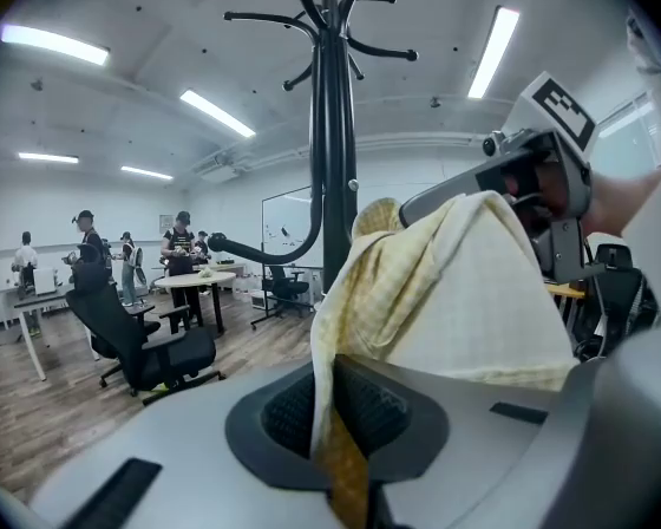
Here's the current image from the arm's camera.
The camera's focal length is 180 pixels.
Question: What's the range from the camera to the surface at [302, 237]?
Answer: Roughly 1.92 m.

Question: does the surface at [201, 341] exceed 2 m in distance from the camera
Answer: No.

Question: The surface at [228, 129] farther than the surface at [338, 258] by?
Answer: Roughly 2.32 m.

Question: I'd like the distance from the camera to the surface at [235, 156].
Answer: Roughly 3.14 m.

Question: What's the range from the camera to the surface at [371, 168]?
Answer: Roughly 2.94 m.

Question: I want to know how far the surface at [242, 209] is from the camera.
Answer: Roughly 3.83 m.

Question: Please determine how far apart the surface at [302, 237] and the surface at [201, 341] are.
Answer: Roughly 1.37 m.

Question: Could you work out the distance between the surface at [242, 209] and the surface at [228, 129]?
Answer: Roughly 1.78 m.

